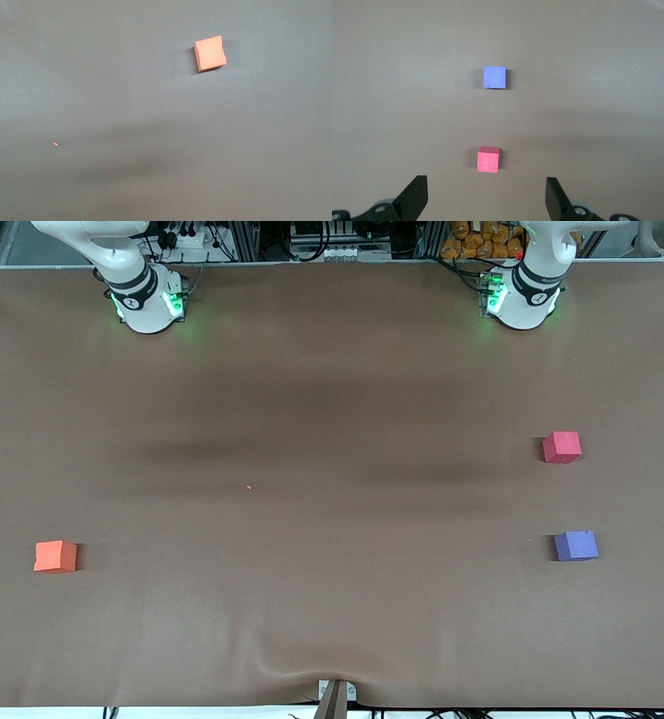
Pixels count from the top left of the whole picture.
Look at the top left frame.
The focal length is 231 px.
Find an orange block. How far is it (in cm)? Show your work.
Location: (211, 52)
Endpoints: (206, 38), (213, 68)
Size in the image = sqrt((213 - 206)^2 + (68 - 38)^2) = 31 px
True size ≈ 6.8 cm
Distance = focal length * true size / size in the image = 231 * 6.8 / 31 = 50.7 cm
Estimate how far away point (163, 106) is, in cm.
60.0
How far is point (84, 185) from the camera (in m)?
0.66
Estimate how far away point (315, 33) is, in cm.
54.2
